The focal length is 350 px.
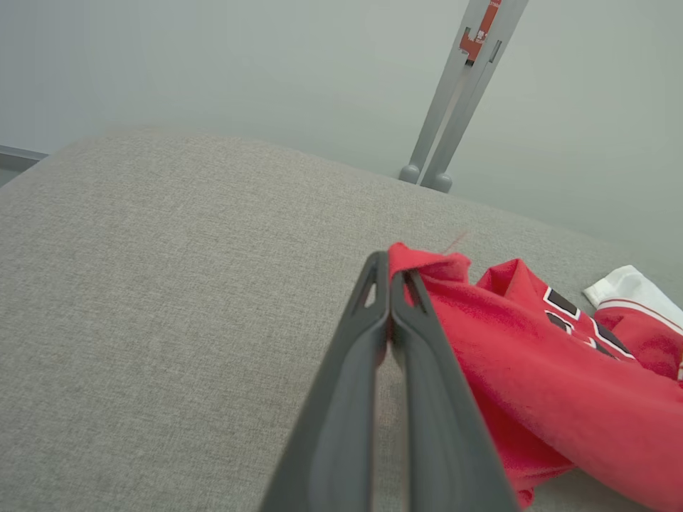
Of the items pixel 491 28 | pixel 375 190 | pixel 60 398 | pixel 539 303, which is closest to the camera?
pixel 60 398

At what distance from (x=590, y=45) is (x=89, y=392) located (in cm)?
74.5

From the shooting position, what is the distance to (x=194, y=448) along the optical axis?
19.6 cm

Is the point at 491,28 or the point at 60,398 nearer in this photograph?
the point at 60,398

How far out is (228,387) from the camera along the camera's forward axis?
218 mm

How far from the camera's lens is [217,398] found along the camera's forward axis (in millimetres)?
214

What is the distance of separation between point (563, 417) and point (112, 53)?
81.6 centimetres

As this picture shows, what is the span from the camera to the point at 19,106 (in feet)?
2.35

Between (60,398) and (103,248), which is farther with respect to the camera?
(103,248)

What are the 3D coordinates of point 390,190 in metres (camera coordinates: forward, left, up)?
(0.398, -0.058, 0.076)

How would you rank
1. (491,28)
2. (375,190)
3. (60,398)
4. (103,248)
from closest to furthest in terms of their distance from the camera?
(60,398), (103,248), (375,190), (491,28)

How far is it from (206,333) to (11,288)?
5.20 inches

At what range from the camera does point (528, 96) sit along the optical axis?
57.0 centimetres

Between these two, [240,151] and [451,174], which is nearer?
[240,151]

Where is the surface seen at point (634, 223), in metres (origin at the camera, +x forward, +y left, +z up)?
(0.709, -0.666, 0.073)

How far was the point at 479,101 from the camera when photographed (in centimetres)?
59.0

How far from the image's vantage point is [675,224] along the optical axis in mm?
692

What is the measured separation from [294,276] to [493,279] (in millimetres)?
159

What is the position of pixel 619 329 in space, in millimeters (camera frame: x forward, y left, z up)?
(274, -240, -65)

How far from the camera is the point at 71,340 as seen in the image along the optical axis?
22.3 centimetres

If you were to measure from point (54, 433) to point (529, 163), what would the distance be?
29.78 inches

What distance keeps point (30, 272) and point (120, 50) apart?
0.55 metres

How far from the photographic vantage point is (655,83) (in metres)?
0.52
